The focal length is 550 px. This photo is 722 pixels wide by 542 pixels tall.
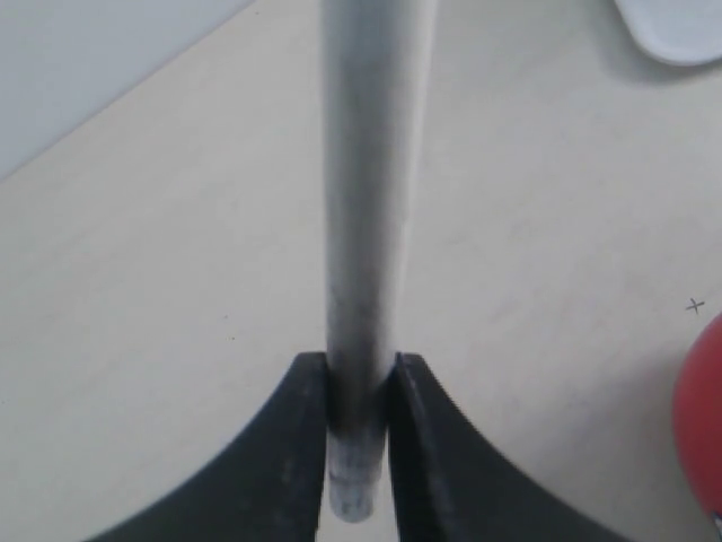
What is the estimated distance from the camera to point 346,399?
106mm

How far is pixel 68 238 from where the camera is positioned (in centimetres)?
43.9

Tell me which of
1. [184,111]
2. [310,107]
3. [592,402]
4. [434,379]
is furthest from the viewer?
[184,111]

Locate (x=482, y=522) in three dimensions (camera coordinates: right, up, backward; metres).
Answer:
(0.014, -0.031, -0.062)

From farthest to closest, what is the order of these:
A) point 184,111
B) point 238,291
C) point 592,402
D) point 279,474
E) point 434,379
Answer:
point 184,111, point 238,291, point 592,402, point 434,379, point 279,474

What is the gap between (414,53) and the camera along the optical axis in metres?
0.07

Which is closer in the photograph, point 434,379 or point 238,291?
point 434,379

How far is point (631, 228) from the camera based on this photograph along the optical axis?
0.32 meters

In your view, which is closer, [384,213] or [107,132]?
[384,213]

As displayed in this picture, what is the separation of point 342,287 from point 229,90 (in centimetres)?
39.1

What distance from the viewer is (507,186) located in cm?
35.0

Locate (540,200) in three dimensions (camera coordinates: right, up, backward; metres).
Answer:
(0.111, 0.028, -0.341)

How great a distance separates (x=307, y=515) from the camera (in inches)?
3.20

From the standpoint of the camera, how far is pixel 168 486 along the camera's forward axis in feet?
1.14

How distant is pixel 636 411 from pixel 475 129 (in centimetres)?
19.3

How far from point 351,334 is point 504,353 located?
240mm

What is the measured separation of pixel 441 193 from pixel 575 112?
3.85 inches

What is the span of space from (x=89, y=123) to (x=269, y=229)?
0.21 metres

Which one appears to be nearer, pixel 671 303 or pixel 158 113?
pixel 671 303

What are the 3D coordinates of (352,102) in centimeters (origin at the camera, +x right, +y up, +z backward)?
(-0.1, 1.8, -7.1)

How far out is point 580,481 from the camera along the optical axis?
285mm

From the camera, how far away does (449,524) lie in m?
0.06

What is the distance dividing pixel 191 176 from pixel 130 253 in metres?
0.07
